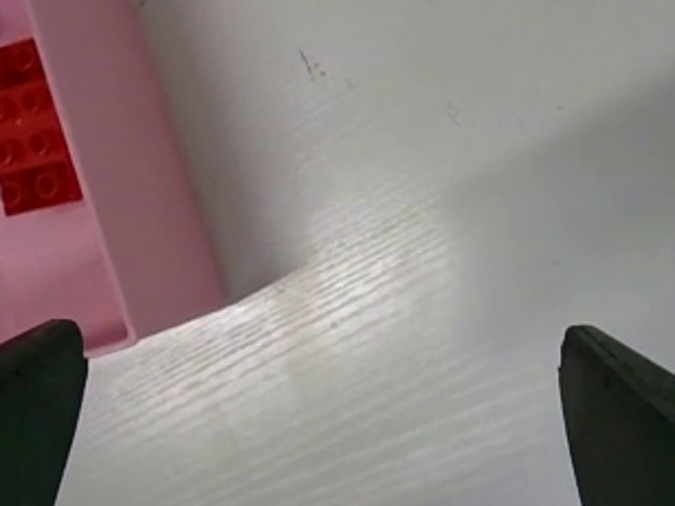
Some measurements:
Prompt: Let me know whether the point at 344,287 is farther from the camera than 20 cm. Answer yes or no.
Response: yes

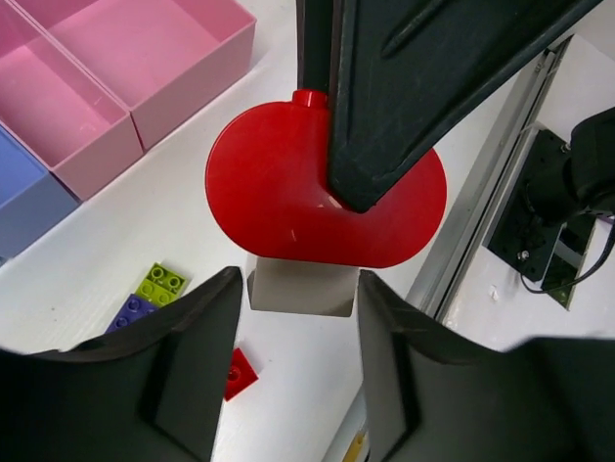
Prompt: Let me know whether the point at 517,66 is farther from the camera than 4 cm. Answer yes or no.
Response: yes

